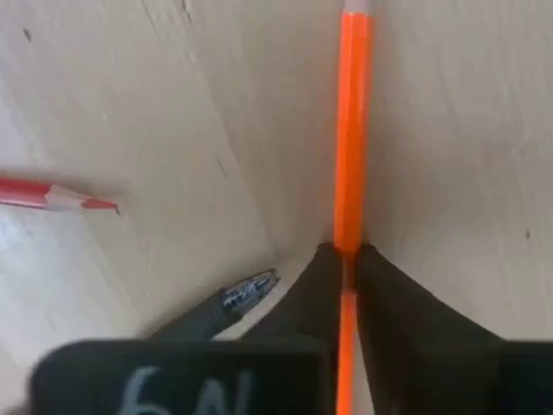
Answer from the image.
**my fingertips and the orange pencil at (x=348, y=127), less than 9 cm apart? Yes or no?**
yes

